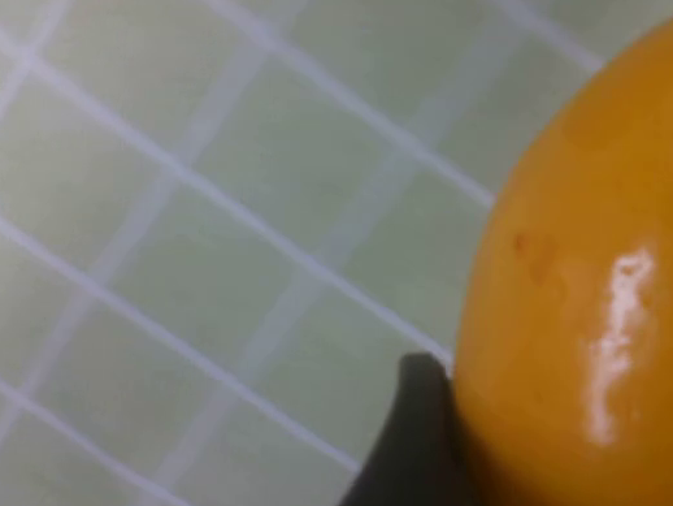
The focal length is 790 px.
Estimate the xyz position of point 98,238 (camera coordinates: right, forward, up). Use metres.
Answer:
(-0.068, 0.229, 0.004)

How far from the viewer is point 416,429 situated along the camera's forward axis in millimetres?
91

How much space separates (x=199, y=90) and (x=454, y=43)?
0.227 ft

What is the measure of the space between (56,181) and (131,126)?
0.028 m

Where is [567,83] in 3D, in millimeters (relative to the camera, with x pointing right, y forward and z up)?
(60, 205, 44)

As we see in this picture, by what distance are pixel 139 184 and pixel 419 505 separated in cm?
16.8

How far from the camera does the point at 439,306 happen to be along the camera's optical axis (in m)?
0.220

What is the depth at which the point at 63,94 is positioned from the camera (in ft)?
0.727

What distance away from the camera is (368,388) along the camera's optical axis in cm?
22.6

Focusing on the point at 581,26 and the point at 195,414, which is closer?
the point at 581,26

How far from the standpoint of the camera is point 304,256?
0.727 ft

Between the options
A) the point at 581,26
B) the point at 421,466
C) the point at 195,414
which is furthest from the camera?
the point at 195,414

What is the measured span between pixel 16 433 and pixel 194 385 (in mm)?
58

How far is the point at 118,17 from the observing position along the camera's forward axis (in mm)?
216

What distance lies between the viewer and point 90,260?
0.230 m

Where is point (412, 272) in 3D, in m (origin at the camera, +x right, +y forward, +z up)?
(0.021, 0.219, -0.005)

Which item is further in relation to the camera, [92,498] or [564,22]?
[92,498]

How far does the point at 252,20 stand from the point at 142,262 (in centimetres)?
7.4

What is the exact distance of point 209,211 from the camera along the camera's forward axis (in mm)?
223

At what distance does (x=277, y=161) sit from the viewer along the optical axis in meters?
0.218

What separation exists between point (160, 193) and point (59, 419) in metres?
0.077

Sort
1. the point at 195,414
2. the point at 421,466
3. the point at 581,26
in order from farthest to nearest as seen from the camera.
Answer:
the point at 195,414 > the point at 581,26 > the point at 421,466

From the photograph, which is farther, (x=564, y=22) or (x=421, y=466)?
(x=564, y=22)
